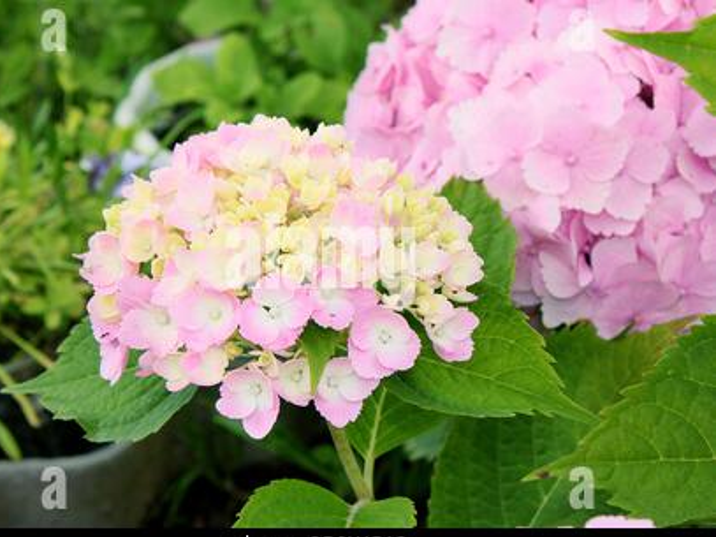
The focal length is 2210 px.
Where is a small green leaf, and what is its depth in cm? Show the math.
Location: (489, 372)
Opposite edges: (387, 381), (553, 370)
Span in the image = sqrt((553 - 387)**2 + (381 - 370)**2) = 166 px
Physical span ~ 5.2 cm
Distance from the camera = focal length * physical span / span in the image = 2210 * 5.2 / 166 = 69.2 cm
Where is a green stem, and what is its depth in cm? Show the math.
Location: (350, 465)
Opposite edges: (329, 425), (366, 499)
Span in the image = sqrt((366 - 329)**2 + (499 - 425)**2) = 83 px
Physical span ~ 2.8 cm
Distance from the camera = focal length * physical span / span in the image = 2210 * 2.8 / 83 = 74.6 cm
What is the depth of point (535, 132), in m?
0.786
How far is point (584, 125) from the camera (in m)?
0.775
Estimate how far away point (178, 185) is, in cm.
68.6
